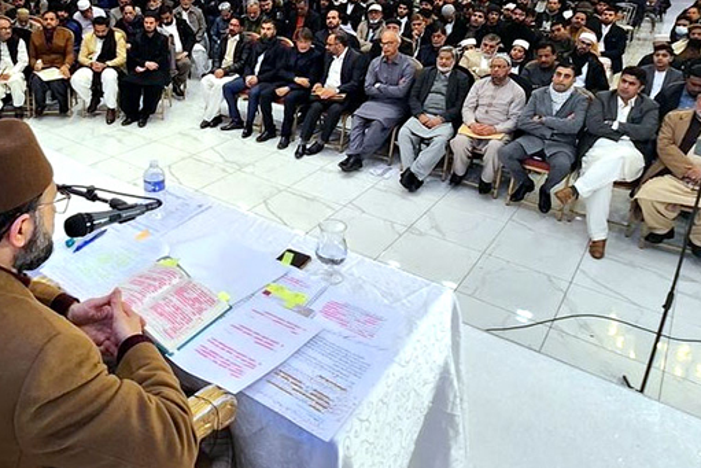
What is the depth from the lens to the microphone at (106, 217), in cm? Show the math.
Edge pixels: (63, 229), (161, 204)
Actual size parallel to the image plane ≈ 29.1 cm
Apparent size = √((161 − 63)² + (229 − 204)²) = 101 px
Focal length ≈ 630 px
Distance from the camera = focal length × actual size / apparent size = 630 × 29.1 / 101 = 181.5 cm
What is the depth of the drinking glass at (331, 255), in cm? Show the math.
Edge pixels: (337, 219), (328, 282)
Actual size parallel to the image plane ≈ 20.3 cm
Apparent size = √((337 − 328)² + (282 − 219)²) = 64 px
Distance from the camera = focal length × actual size / apparent size = 630 × 20.3 / 64 = 199.8 cm
